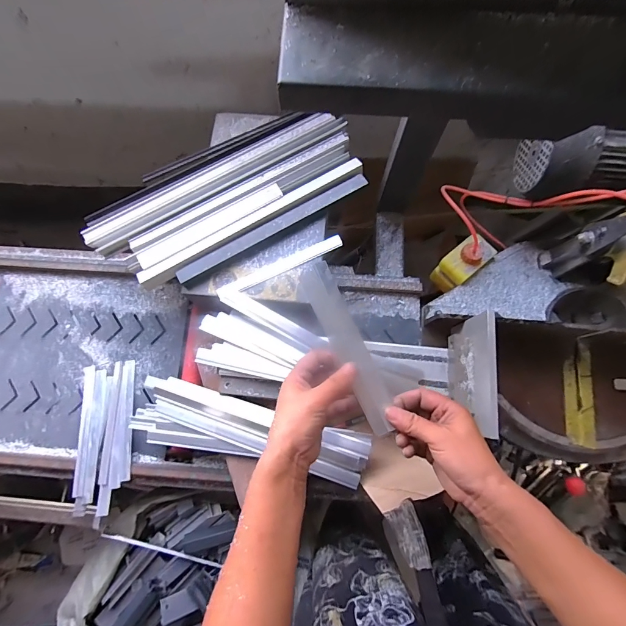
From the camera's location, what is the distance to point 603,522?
1.166 meters

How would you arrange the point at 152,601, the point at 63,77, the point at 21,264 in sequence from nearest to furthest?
the point at 152,601 → the point at 21,264 → the point at 63,77

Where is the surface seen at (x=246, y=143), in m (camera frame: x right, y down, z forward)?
(-0.123, -0.311, 0.663)

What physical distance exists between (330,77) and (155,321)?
1.927 feet

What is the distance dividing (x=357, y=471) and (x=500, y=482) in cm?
28.0

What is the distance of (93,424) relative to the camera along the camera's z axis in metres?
0.631

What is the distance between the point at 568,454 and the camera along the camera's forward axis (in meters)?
0.628

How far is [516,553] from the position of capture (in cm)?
33.0

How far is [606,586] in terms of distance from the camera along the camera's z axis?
11.60 inches

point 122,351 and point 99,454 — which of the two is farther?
point 122,351

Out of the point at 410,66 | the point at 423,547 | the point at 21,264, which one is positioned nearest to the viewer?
the point at 410,66

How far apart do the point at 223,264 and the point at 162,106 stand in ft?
1.925

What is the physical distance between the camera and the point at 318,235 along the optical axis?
616 millimetres

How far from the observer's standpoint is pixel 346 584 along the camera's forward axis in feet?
1.721

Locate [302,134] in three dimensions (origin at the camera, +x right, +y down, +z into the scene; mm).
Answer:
(-18, -315, 638)

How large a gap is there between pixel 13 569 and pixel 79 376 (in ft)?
3.326

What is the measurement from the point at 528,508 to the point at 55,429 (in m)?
0.740

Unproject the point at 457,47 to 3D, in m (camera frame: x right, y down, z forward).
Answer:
(0.097, -0.179, 0.244)

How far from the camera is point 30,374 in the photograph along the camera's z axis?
0.678 meters

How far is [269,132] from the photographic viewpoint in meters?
0.659

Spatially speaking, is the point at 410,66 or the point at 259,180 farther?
the point at 259,180

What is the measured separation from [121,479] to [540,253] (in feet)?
2.871

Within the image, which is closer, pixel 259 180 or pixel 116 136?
pixel 259 180
